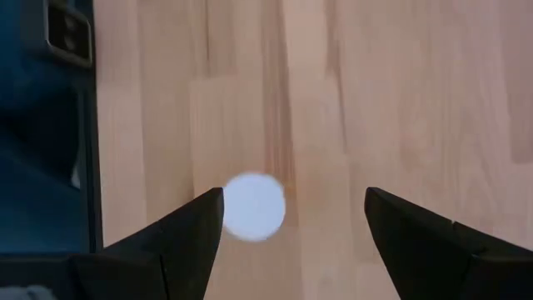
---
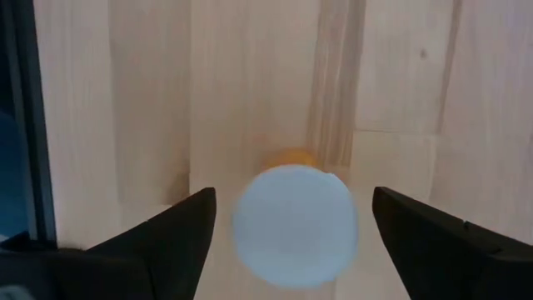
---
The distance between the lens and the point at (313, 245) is 93 millimeters.
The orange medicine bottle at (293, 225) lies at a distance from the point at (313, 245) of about 10 millimeters.
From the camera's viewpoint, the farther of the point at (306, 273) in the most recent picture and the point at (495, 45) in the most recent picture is the point at (495, 45) in the most recent picture.
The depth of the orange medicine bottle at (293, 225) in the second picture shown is 92 millimeters.
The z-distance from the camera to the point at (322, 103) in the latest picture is 149 millimeters.
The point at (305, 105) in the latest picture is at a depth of 150 millimeters.
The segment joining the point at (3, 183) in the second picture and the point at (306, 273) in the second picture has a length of 204 millimeters.
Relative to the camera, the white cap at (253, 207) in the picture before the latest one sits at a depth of 176 millimeters.
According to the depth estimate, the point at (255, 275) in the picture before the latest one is 241 millimeters from the camera.
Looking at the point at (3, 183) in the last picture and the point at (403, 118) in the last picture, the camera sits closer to the point at (403, 118) in the last picture.
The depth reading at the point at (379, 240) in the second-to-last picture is 94 millimeters.
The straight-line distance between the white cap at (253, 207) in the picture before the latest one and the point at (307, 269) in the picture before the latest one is 102 millimeters.
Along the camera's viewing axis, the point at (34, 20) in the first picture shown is 210 millimeters out.
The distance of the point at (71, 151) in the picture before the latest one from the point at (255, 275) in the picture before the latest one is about 209 millimeters.
